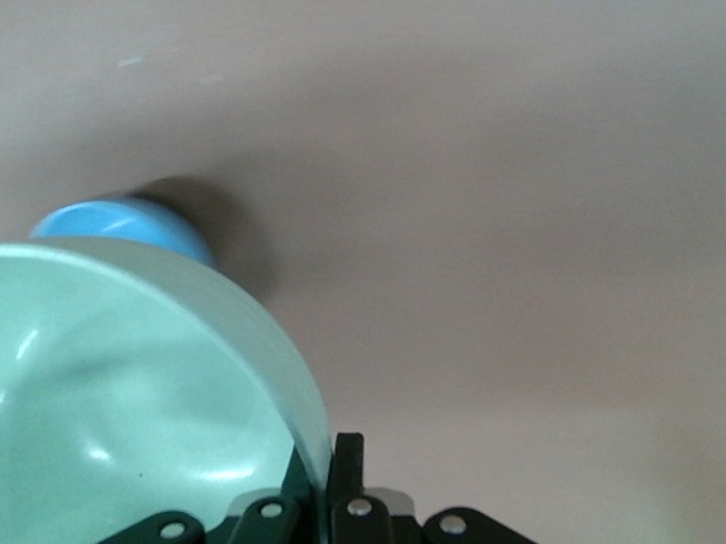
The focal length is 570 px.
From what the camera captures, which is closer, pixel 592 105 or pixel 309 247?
pixel 592 105

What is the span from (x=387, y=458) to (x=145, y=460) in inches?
13.36

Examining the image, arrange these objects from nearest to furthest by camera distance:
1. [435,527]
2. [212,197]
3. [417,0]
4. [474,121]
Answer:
1. [435,527]
2. [417,0]
3. [474,121]
4. [212,197]

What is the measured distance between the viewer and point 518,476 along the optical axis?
1.559ft

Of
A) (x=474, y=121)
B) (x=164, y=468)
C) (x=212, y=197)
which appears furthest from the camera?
(x=212, y=197)

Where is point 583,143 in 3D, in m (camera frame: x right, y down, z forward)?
(0.137, -0.080, 0.347)

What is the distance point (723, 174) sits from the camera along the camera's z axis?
0.34 meters

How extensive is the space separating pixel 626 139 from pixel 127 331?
1.000 feet

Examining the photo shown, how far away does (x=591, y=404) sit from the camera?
1.414 ft

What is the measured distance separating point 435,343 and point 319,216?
131mm

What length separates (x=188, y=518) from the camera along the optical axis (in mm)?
114

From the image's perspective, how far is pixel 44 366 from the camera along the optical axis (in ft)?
0.55

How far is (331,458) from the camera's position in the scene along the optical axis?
14.7 centimetres

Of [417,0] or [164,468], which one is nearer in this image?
[164,468]

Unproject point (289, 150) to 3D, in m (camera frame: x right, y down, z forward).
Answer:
(-0.051, -0.083, 0.386)

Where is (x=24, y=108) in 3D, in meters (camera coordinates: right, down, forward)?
(-0.248, -0.120, 0.408)

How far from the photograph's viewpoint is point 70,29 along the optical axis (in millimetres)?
377

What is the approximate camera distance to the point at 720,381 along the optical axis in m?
0.40

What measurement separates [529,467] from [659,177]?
25.6cm

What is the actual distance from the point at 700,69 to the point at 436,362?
262 mm

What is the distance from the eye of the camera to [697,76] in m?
0.32

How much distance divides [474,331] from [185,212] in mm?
233

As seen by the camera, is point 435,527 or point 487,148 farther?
point 487,148
